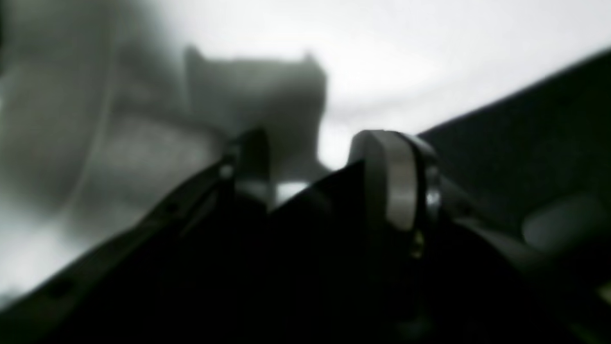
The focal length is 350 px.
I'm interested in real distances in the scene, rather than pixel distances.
Prompt: How far apart, point to point, are pixel (496, 120) and pixel (512, 142)? No need to be exact.
Response: My estimate is 1 centimetre.

Prompt: Range to pixel (512, 142)? No need to be exact.
Response: Close to 13 centimetres.

Prompt: Estimate the distance that separates pixel (82, 29) and pixel (40, 90). No need to be exact.
Response: ~3 centimetres

Prompt: depth from camera for pixel (82, 29)
No need to be exact.
Response: Pixel (82, 29) sits about 14 centimetres away.

